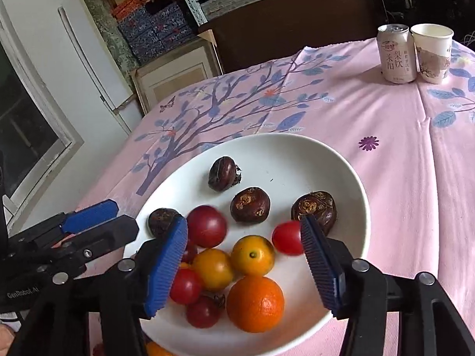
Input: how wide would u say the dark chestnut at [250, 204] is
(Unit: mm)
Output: 39 millimetres
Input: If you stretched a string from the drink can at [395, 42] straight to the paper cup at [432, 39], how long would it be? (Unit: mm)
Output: 62 millimetres
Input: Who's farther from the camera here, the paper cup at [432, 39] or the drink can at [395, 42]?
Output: The drink can
